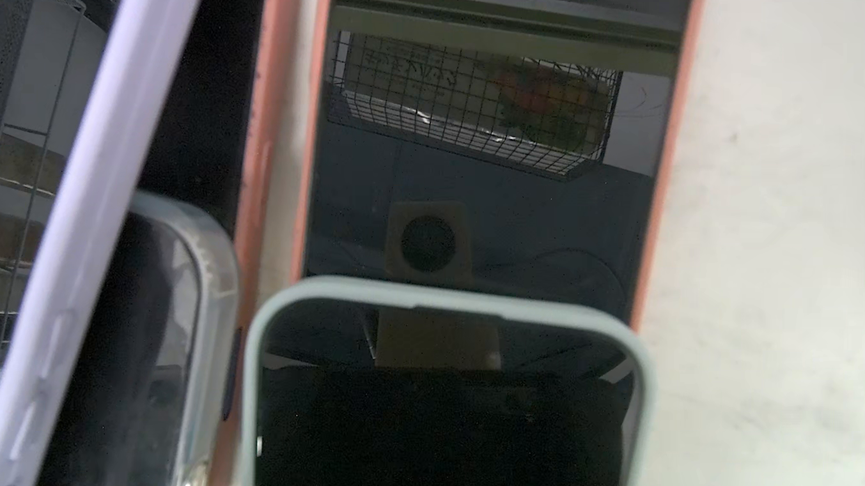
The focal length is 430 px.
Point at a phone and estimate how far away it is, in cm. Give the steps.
Location: (500, 68)
Edge pixels: (311, 75), (676, 124)
Size in the image = sqrt((676 - 311)**2 + (124 - 75)**2) = 368 px
Real size ~ 7.9 cm
Distance = focal length * real size / size in the image = 430 * 7.9 / 368 = 9.2 cm
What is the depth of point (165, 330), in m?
0.088
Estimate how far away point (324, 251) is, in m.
0.095
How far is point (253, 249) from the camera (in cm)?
9.9
